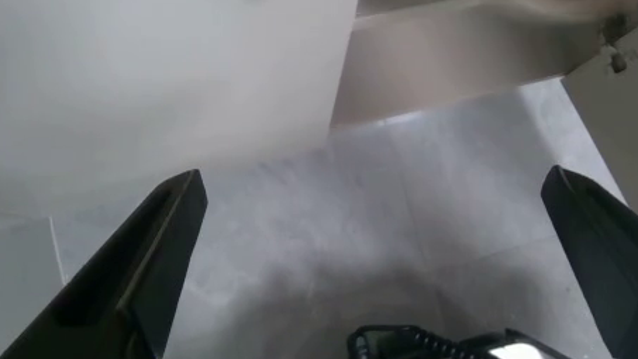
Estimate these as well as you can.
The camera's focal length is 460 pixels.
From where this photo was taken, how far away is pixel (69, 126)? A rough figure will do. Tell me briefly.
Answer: About 365 millimeters from the camera.
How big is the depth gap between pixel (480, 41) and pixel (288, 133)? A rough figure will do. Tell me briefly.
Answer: Approximately 175 millimeters.
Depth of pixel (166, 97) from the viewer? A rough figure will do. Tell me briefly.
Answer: 359 millimeters, roughly.
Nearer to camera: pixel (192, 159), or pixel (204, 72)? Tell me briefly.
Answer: Pixel (204, 72) is closest.
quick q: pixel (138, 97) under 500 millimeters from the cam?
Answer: yes
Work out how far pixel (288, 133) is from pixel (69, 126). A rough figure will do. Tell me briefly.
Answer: That's roughly 247 millimeters.
